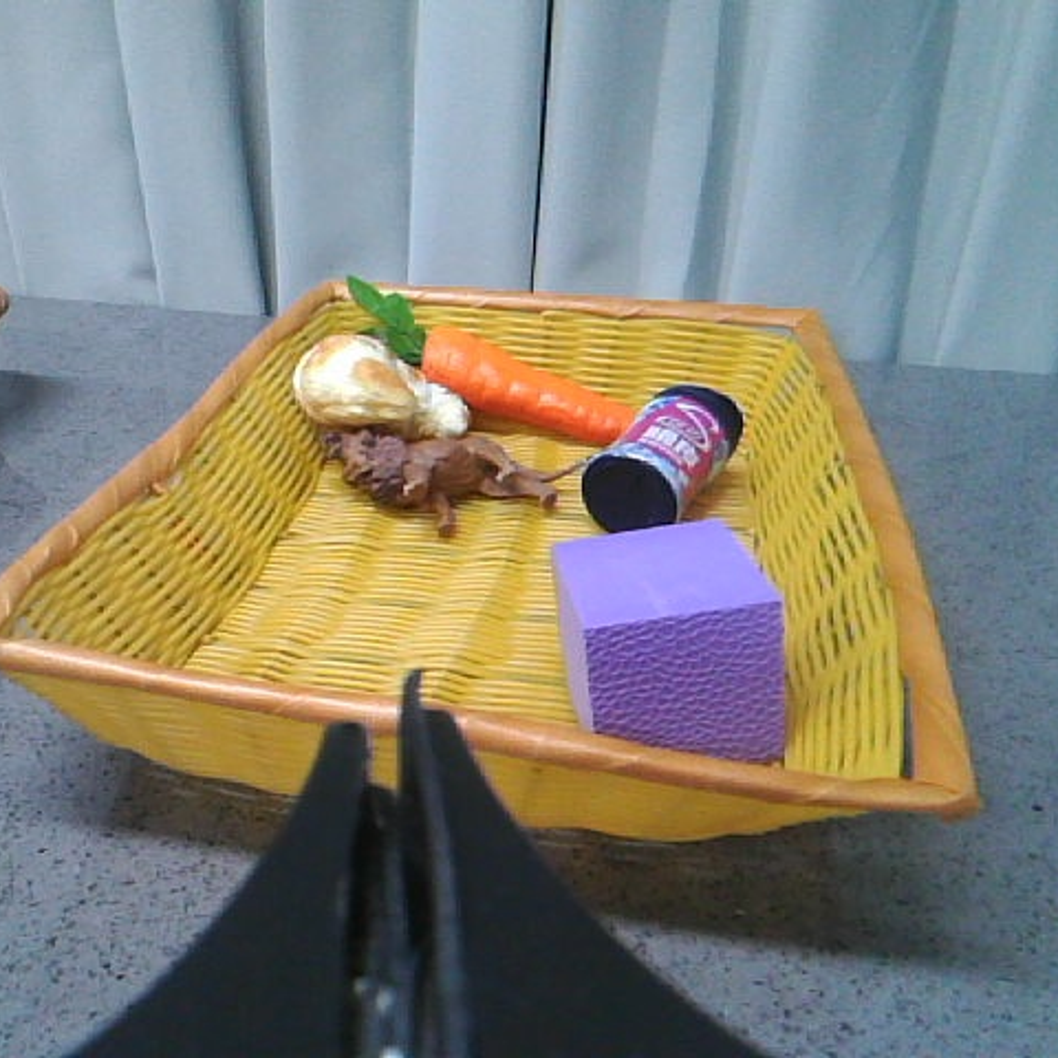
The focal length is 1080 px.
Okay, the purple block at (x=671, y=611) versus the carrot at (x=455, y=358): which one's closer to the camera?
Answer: the purple block
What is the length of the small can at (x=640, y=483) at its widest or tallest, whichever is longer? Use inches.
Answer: 3.4 inches
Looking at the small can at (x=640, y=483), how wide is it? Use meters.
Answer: 0.042 meters
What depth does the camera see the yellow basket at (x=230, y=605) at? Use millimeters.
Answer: 453 millimeters
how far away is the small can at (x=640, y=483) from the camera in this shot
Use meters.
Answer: 0.486 meters
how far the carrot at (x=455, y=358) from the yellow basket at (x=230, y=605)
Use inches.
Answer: 8.2 inches
